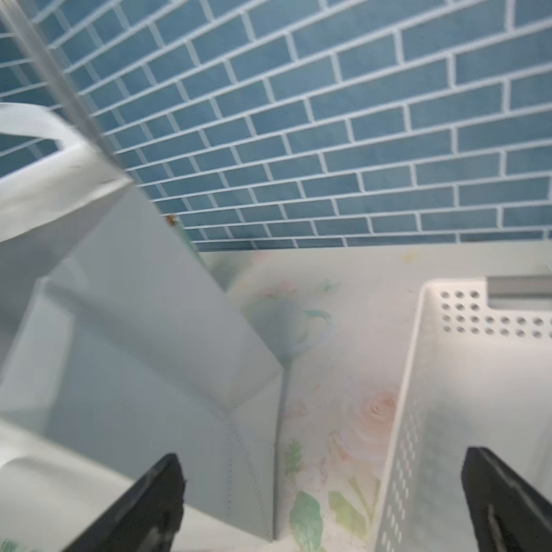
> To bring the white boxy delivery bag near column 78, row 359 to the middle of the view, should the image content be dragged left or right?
right
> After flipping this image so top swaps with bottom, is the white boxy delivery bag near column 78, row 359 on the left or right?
left
